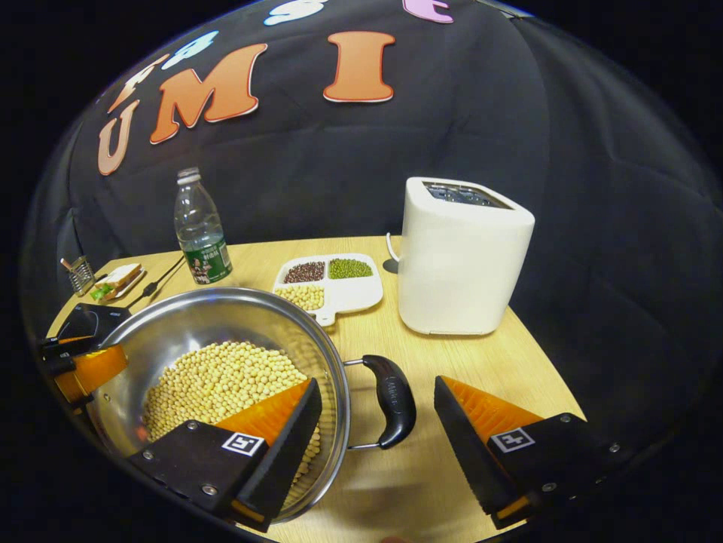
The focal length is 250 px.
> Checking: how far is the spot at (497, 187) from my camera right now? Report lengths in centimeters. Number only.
50.3
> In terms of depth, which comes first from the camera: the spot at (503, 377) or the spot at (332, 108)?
spot at (503, 377)
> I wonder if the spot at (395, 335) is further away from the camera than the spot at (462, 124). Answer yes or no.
No
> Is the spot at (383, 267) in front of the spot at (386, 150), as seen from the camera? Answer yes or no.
Yes
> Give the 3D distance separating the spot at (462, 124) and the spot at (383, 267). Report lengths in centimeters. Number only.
43.9
